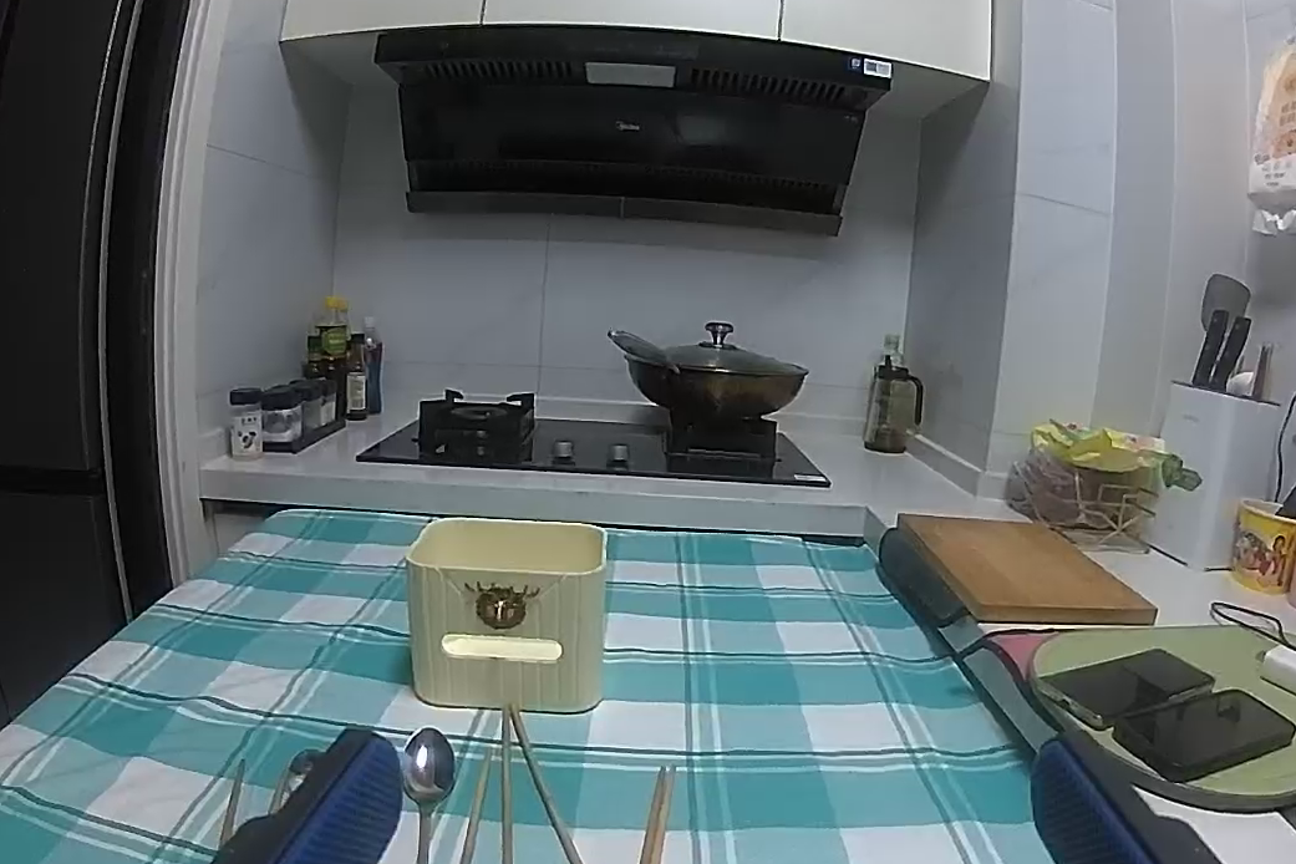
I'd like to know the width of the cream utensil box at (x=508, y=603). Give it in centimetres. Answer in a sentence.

The estimated width of the cream utensil box at (x=508, y=603) is 15.7 centimetres.

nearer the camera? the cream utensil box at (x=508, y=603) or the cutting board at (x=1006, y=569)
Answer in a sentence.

Between the cream utensil box at (x=508, y=603) and the cutting board at (x=1006, y=569), the one that comes first in depth is the cream utensil box.

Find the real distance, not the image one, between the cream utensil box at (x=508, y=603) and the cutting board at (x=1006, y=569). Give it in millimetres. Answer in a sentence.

Going straight from the cream utensil box at (x=508, y=603) to the cutting board at (x=1006, y=569) covers 523 millimetres.

